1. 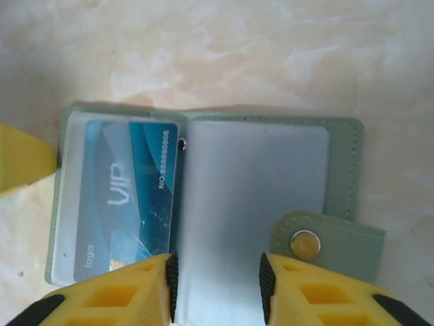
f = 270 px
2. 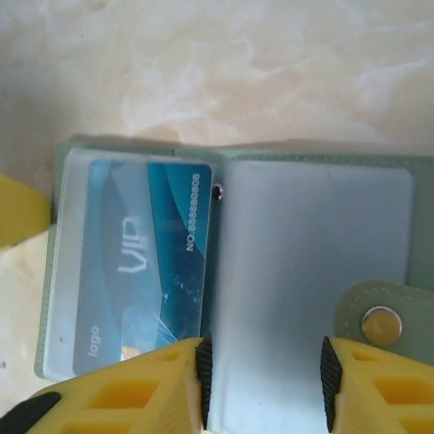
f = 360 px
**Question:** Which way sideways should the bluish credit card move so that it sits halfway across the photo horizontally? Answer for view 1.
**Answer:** Right

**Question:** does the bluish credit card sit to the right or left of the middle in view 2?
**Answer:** Left

